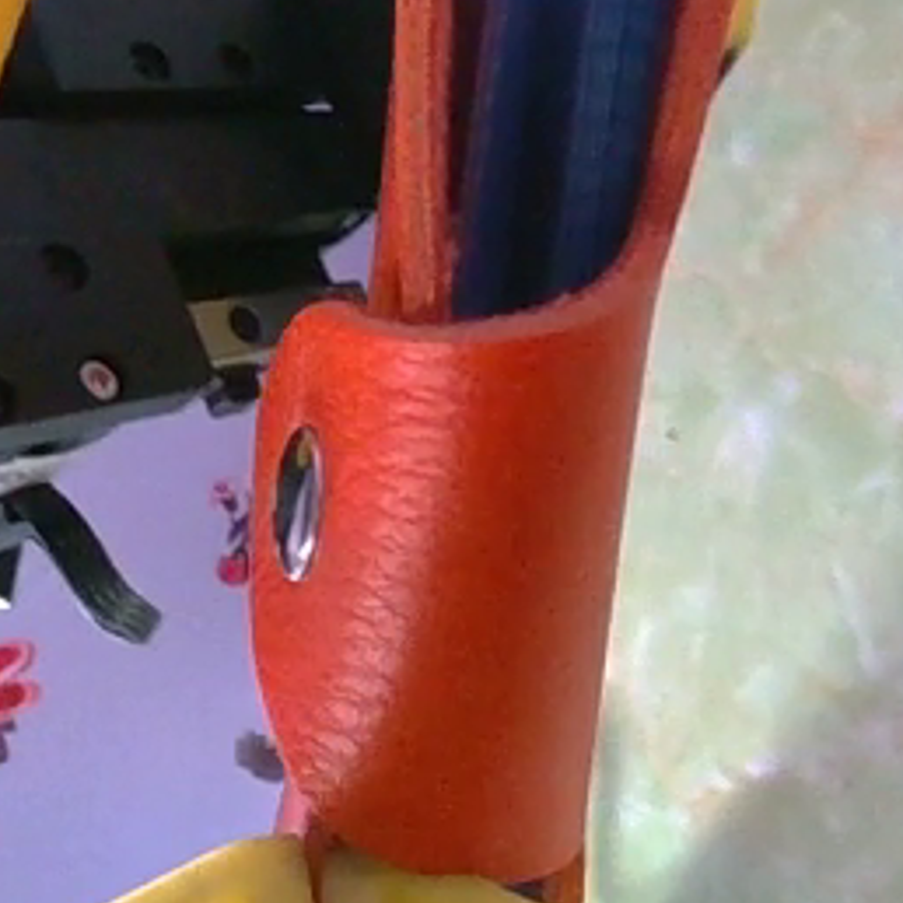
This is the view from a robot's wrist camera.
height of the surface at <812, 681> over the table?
It's 0.0 centimetres up.

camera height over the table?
The camera is at 25.0 centimetres.

